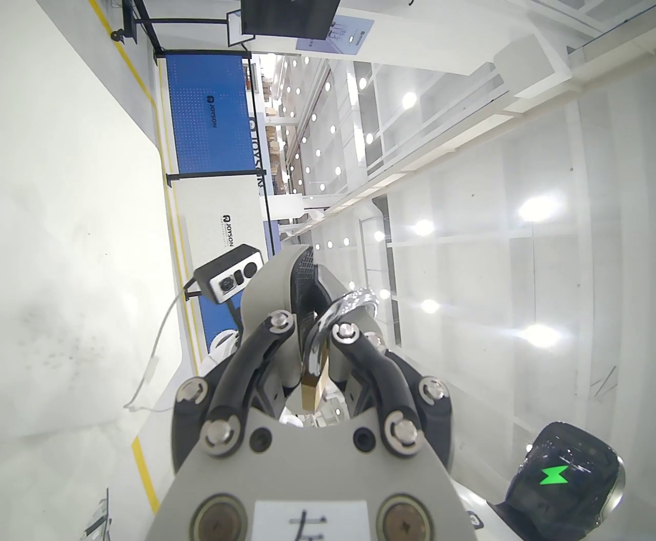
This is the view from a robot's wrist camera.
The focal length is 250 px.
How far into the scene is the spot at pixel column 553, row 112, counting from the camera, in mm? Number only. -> 3404
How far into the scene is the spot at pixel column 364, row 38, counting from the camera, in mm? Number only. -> 2777
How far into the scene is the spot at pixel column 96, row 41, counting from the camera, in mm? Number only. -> 1428
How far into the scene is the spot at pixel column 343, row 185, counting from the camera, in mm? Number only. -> 6268
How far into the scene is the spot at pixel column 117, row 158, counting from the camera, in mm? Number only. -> 416
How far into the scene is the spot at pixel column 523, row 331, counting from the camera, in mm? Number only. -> 3997
